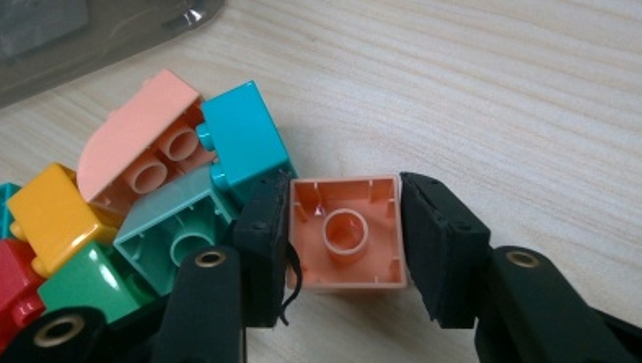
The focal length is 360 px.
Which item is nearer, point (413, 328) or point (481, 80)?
point (413, 328)

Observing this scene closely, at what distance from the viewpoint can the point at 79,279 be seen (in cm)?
9.5

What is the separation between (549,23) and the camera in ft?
0.474

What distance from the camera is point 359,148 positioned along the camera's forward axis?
13.4cm

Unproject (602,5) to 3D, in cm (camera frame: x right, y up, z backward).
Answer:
(11.5, 7.2, -14.5)

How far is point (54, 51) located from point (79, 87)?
2.7 cm

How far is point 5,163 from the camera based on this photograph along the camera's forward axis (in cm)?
15.2

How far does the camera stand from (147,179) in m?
0.120

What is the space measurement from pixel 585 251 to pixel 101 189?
15.1 centimetres

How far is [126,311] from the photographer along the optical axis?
90mm

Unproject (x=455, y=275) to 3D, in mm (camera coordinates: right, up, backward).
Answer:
(27, -19, -71)

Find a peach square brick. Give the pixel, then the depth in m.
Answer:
(346, 230), 0.096 m

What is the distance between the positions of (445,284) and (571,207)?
75 mm

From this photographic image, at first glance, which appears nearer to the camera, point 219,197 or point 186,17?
point 219,197

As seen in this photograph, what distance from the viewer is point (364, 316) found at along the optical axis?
11.3cm

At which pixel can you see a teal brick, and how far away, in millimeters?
(245, 140), 105 millimeters

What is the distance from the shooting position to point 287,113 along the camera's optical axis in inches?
5.66

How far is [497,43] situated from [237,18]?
0.116 meters

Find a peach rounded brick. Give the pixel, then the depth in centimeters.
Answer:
(145, 137), 11.0 centimeters

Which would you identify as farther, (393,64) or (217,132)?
(393,64)
